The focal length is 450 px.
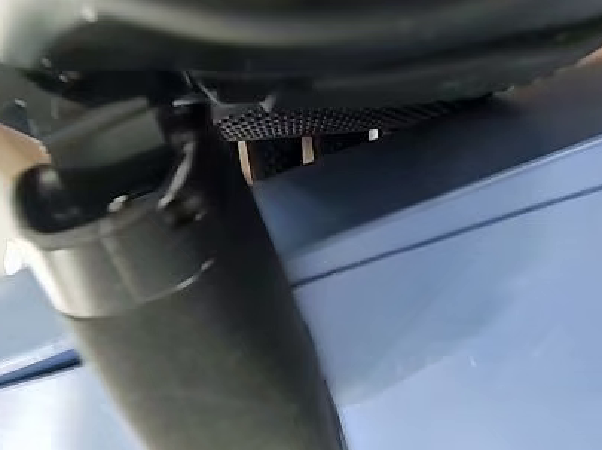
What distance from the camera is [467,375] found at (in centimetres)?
10.2

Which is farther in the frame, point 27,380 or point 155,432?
point 27,380

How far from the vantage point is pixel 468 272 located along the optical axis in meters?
0.086

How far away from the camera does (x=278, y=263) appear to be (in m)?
0.072

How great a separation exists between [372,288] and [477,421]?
0.177 feet

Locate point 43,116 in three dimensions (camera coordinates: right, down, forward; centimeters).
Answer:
(-3.0, -1.3, 5.3)

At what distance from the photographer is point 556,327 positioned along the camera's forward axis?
9.6 cm

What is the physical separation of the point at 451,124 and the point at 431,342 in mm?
45

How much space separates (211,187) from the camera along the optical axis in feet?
0.197

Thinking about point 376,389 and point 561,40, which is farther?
point 376,389

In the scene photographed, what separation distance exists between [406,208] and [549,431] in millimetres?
81

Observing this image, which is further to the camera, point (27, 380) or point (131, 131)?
point (27, 380)

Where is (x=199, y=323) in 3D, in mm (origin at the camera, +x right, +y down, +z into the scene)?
(-14, 14, 63)

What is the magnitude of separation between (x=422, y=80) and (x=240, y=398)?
5.5 centimetres

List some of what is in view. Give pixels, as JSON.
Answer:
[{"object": "folder", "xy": [526, 328]}]

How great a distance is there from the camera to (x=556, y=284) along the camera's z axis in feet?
0.292

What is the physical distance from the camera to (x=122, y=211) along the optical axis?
0.055 meters

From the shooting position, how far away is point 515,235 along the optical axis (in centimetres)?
8.3
